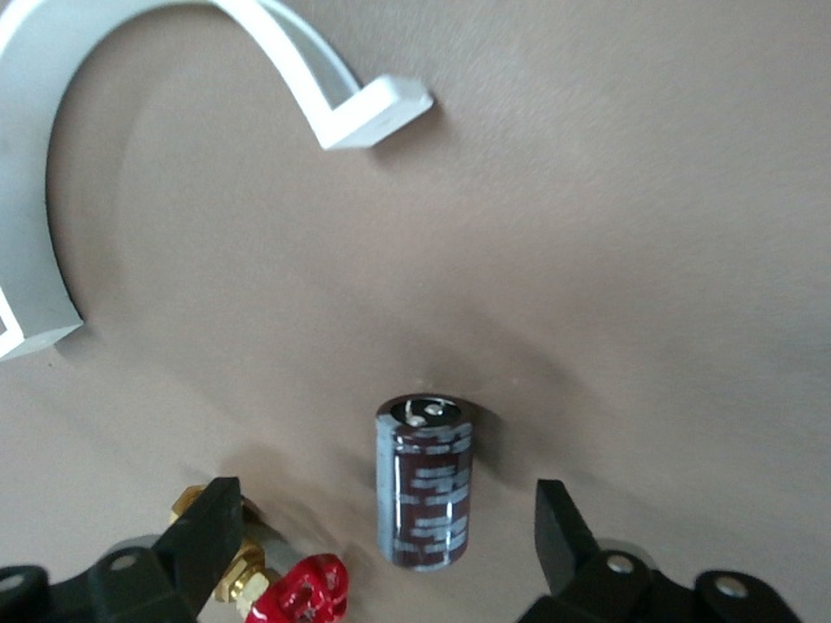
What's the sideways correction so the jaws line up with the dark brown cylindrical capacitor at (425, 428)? I need to move sideways to line up with the dark brown cylindrical capacitor at (425, 428), and the move is 1.2 cm right.
